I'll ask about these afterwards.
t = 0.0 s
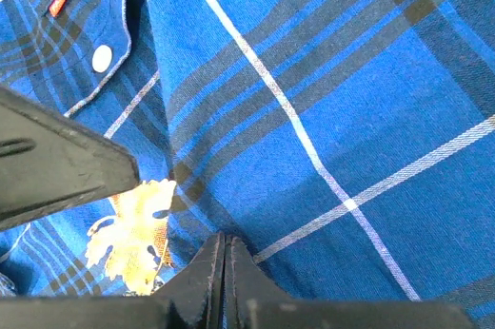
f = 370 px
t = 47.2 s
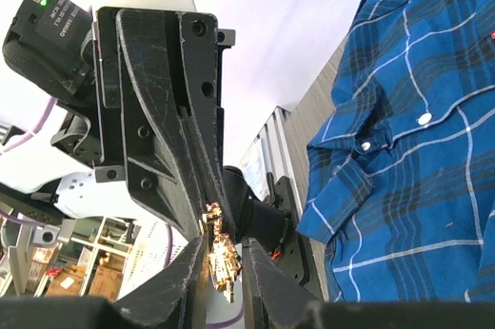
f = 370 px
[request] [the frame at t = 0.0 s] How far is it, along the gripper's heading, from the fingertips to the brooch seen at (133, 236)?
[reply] 1.5 cm
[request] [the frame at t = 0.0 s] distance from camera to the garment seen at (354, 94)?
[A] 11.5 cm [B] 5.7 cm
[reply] [A]
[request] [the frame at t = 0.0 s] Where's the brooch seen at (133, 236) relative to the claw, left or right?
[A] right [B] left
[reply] [B]
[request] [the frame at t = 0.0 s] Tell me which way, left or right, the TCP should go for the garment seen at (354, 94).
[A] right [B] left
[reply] [A]
